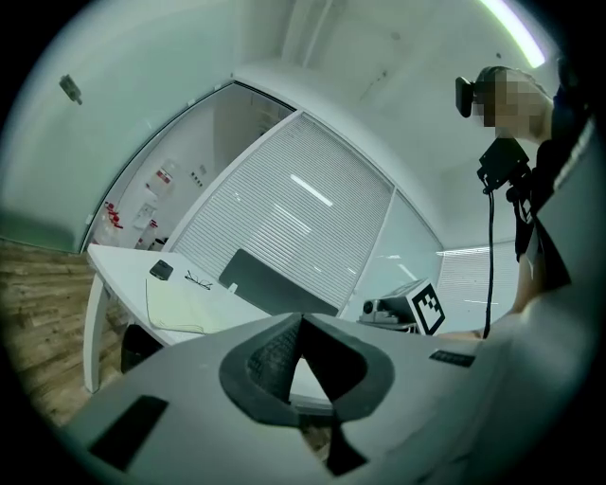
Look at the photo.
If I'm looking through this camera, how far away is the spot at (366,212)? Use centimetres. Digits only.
117.1

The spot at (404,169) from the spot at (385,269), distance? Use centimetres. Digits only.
130.2

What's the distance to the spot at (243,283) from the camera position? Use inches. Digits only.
31.1

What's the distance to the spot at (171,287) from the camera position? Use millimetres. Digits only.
387

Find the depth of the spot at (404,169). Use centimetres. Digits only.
144.4

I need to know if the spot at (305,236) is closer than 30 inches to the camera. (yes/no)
No

